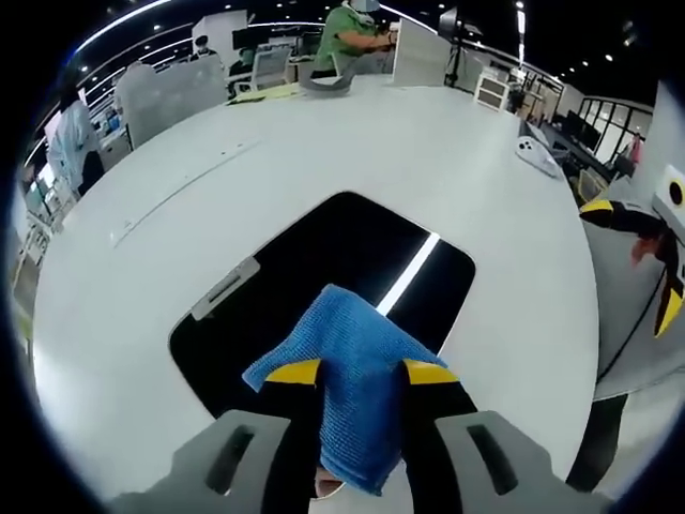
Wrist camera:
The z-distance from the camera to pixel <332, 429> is 3.6 in.
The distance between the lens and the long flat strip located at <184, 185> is 9.8 in.
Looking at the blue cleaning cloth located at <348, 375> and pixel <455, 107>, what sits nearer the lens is the blue cleaning cloth located at <348, 375>.
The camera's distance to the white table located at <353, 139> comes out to 13.0 in.
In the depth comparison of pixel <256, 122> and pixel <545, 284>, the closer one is pixel <545, 284>.
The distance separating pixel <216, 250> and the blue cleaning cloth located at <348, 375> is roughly 6.4 in.
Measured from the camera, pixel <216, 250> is 7.2 in away.
